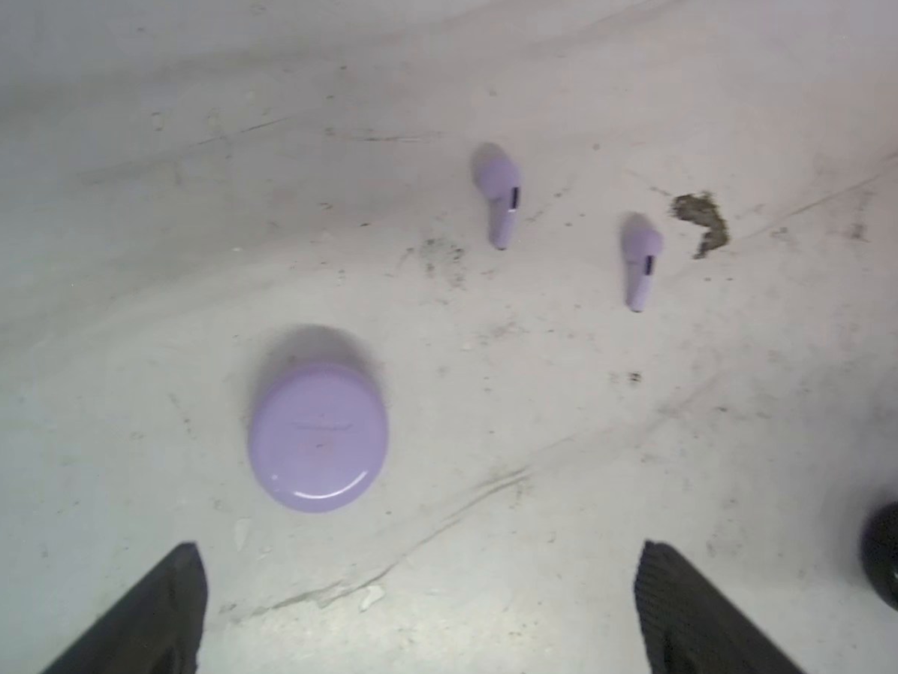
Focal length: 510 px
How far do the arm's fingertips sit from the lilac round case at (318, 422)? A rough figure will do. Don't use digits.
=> four inches
